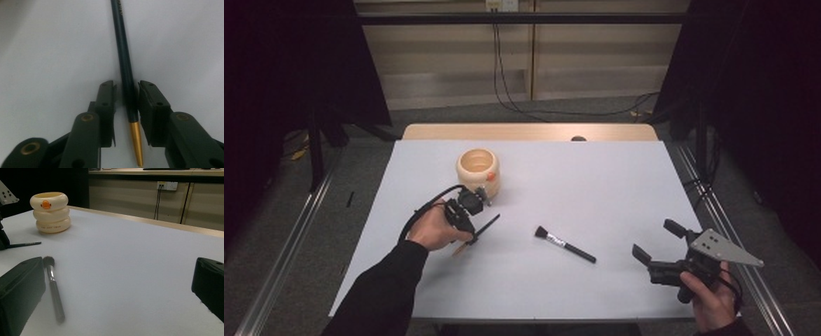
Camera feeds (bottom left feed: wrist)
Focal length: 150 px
As seen in the photo, which lies farther from the camera: the cream cup at pixel (50, 213) or the makeup brush at pixel (52, 288)?
The cream cup, I'd say.

Which is the far one, the spot at (24, 270) or the spot at (40, 206)?
The spot at (40, 206) is farther.

Calculate the distance from the makeup brush at pixel (52, 288) to the cream cup at pixel (50, 213). Use m. Roughly is fine.
Approximately 0.24 m.

What's the depth of the spot at (3, 312) in this frame? Use m. Roughly is fine.
Maybe 0.05 m.

What's the length of the vector from the spot at (165, 295) to the spot at (186, 181)? Use m. Roughly is fine.
About 1.01 m.

